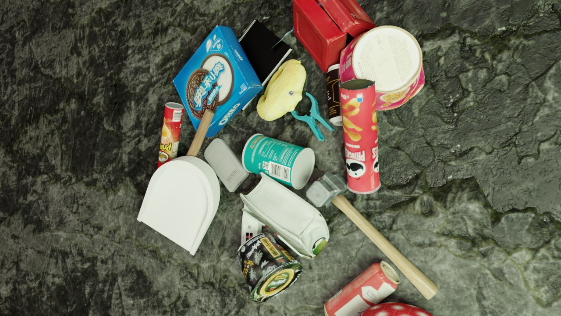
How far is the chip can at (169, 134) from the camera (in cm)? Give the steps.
Opposite edges: (174, 102), (166, 162)
True size across the view ≈ 17.1 cm
Size in the image = sqrt((174 - 166)^2 + (162 - 102)^2) = 61 px
Focal length ≈ 400 px
Depth = focal length * true size / size in the image = 400 * 17.1 / 61 = 112.1 cm
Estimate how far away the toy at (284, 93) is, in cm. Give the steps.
Opposite edges: (300, 61), (267, 120)
True size across the view ≈ 16.8 cm
Size in the image = sqrt((300 - 267)^2 + (120 - 61)^2) = 68 px
Depth = focal length * true size / size in the image = 400 * 16.8 / 68 = 98.8 cm
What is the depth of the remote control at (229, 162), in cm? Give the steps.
Opposite edges: (210, 142), (240, 184)
True size across the view ≈ 14.0 cm
Size in the image = sqrt((240 - 210)^2 + (184 - 142)^2) = 52 px
Depth = focal length * true size / size in the image = 400 * 14.0 / 52 = 107.7 cm
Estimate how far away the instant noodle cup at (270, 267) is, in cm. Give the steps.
Opposite edges: (253, 236), (282, 292)
True size across the view ≈ 14.6 cm
Size in the image = sqrt((282 - 253)^2 + (292 - 236)^2) = 63 px
Depth = focal length * true size / size in the image = 400 * 14.6 / 63 = 92.7 cm
